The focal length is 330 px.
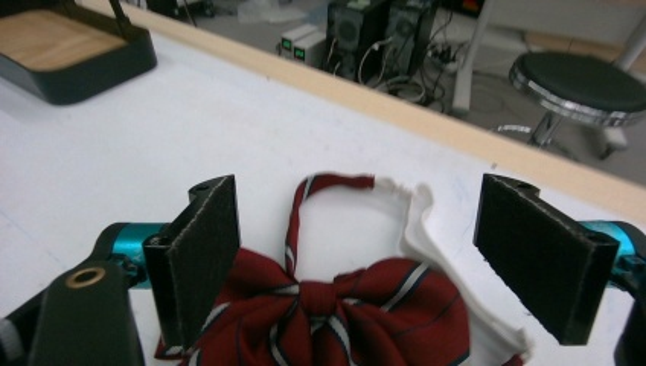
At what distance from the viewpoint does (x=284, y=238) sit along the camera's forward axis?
0.18 meters

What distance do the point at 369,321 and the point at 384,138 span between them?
0.14 meters

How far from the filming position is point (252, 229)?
7.10 inches

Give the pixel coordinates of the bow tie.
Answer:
[335,305]

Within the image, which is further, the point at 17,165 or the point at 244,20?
the point at 244,20

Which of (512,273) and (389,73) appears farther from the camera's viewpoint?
(389,73)

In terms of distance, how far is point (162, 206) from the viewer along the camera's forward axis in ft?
0.62

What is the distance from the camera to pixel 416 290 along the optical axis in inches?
5.51

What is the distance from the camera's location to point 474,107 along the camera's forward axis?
1.50m

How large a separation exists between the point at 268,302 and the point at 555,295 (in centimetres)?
10.2

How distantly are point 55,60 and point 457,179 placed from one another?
1.139 ft

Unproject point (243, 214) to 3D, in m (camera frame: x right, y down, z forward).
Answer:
(-0.045, 0.018, 0.187)

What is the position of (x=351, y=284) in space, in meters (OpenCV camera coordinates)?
(0.012, 0.044, 0.143)

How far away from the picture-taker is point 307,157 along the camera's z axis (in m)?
0.22

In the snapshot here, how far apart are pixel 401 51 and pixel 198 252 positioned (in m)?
1.63

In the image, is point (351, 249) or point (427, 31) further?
point (427, 31)

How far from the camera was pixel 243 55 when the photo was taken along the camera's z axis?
1.187ft

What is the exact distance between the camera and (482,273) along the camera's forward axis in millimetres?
167
